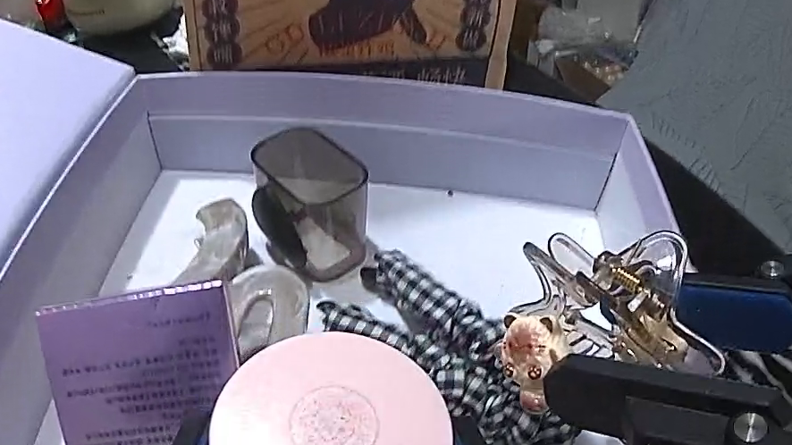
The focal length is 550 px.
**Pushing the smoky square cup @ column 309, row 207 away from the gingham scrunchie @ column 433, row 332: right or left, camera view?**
left

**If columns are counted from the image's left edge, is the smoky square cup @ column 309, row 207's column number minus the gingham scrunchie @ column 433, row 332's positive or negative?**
negative

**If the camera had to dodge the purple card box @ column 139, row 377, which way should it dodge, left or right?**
right

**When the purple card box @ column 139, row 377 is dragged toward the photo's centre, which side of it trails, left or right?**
left

